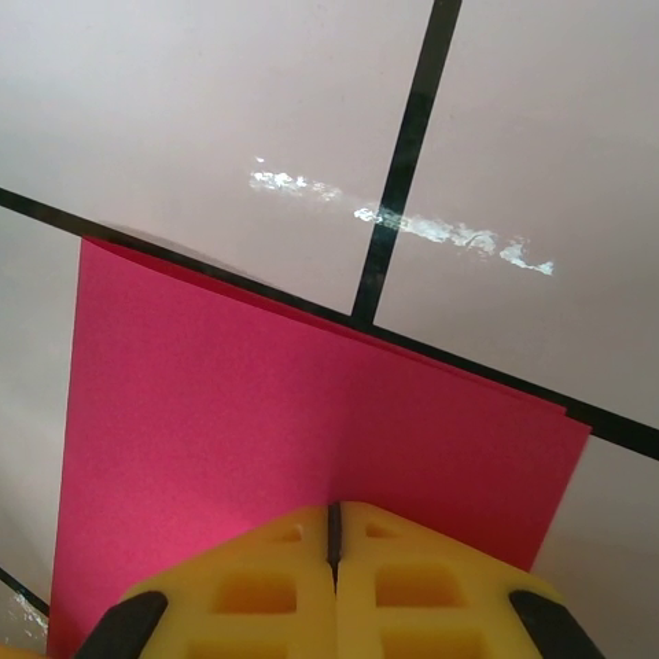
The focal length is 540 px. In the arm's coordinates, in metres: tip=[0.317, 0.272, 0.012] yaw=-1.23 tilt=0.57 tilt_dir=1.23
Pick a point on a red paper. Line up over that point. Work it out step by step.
Red paper: at (228, 411)
Where the gripper would land: (339, 531)
Offset right in the picture ≈ -0.021 m
Offset up in the picture ≈ 0.020 m
Picture right, in the arm's axes = (cos(yaw), sin(yaw)) = (cos(-1.23), sin(-1.23)) = (0.334, -0.942)
Picture up, in the arm's axes = (-sin(yaw), cos(yaw)) = (0.942, 0.334)
Move = offset right · picture right + offset up · picture up = -0.021 · (0.334, -0.942) + 0.020 · (0.942, 0.334) = (0.012, 0.026) m
New position = tip + move = (0.317, 0.272) + (0.012, 0.026) = (0.329, 0.298) m
Distance to move = √(0.012² + 0.026²) = 0.029 m
Already lined up (within 0.02 m)? 0.029 ≥ 0.02, so no
